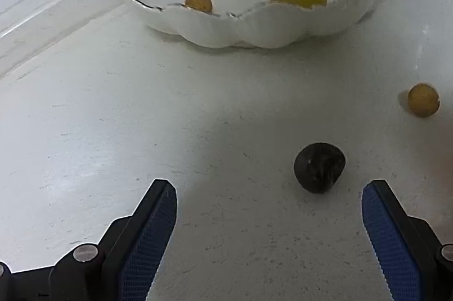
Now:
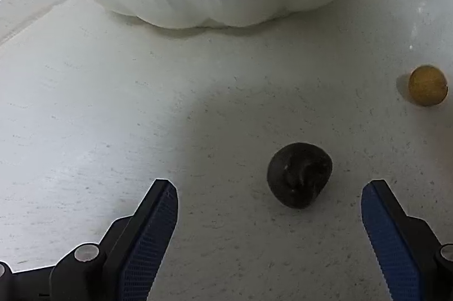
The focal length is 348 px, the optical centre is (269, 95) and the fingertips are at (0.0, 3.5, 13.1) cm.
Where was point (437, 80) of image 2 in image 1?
[431, 96]
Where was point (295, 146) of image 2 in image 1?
[316, 145]
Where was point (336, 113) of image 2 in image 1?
[348, 121]
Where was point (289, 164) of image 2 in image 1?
[312, 159]
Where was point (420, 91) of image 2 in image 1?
[417, 104]
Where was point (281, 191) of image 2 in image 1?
[305, 180]
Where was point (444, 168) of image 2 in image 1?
[435, 168]
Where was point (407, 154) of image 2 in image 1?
[404, 156]
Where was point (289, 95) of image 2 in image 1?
[309, 106]
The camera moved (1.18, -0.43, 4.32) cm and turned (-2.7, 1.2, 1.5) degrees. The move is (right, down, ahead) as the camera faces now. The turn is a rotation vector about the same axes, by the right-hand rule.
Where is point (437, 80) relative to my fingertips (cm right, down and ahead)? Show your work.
Same point in image 1: (431, 96)
Lens distortion: significant, but it mostly cancels in the depth
Corrected for the turn = (431, 96) rotated by (2.7, -1.2, -1.5) degrees = (422, 76)
Shift in x = 422 - 437 = -15 px
Pixels from centre = 422 - 269 = 153 px
Depth = (focal length * move right - pixels from centre * move ahead) / shift = (348 * 1.18 - 153 * 4.32) / (-15) = (410.64 - 660.96) / (-15) = -250.32 / (-15) = 16.7 cm
Right of the camera ≈ 8.8 cm
Down from the camera ≈ -0.8 cm
Offset = (right, down, depth) - fingertips = (8.8, -0.8, 16.7) - (0.0, 3.5, 13.1) = (8.8, -4.3, 3.6) cm
Between the fingers? no
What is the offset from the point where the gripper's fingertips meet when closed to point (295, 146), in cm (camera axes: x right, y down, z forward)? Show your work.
Same point in image 1: (316, 145)
Lens distortion: small
Corrected for the turn = (316, 145) rotated by (2.7, -1.2, -1.5) degrees = (309, 127)
Shift in y = 127 - 146 = -19 px
Pixels from centre = 127 - 95 = 32 px
Depth = (focal length * move down - pixels from centre * move ahead) / shift = (348 * (-0.43) - 32 * 4.32) / (-19) = (-149.64 - 138.24) / (-19) = -287.88 / (-19) = 15.2 cm
Right of the camera = (x - centre x) * depth / focal length = (295 - 269) * 15.2 / 348 = 1.1 cm
Down from the camera = (y - centre y) * depth / focal length = (146 - 95) * 15.2 / 348 = 2.2 cm
Offset = (right, down, depth) - fingertips = (1.1, 2.2, 15.2) - (0.0, 3.5, 13.1) = (1.1, -1.3, 2.1) cm
Between the fingers? no
